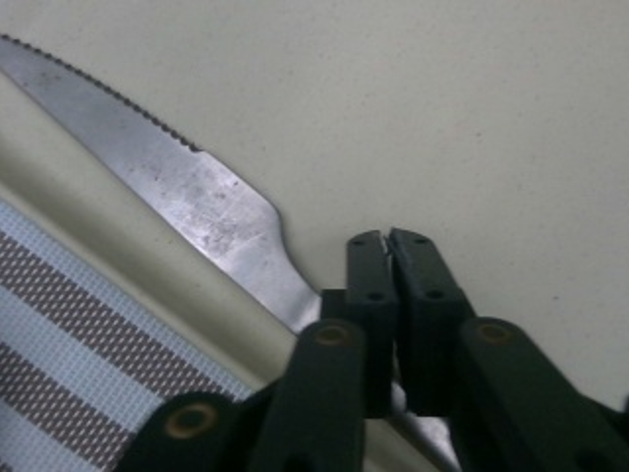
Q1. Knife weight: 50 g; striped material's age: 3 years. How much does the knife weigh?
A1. 50 g

Q2. I need to know: is the spot at (87, 28) over 2.1 in from the camera?
A2. Yep

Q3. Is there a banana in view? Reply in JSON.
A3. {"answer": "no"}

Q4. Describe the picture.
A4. A black gripper with closed fingers is over a metal knife on a pale surface, with a striped woven material at the lower left.

